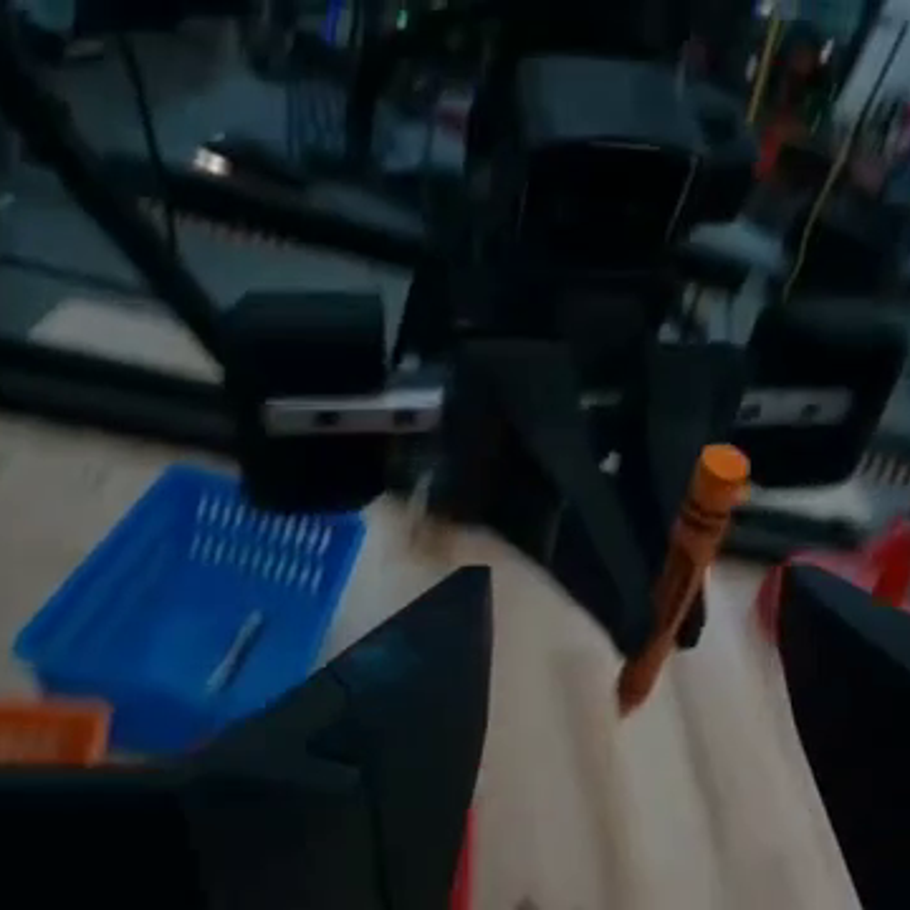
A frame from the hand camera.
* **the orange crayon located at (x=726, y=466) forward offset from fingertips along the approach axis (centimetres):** 4
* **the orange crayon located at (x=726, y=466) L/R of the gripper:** right
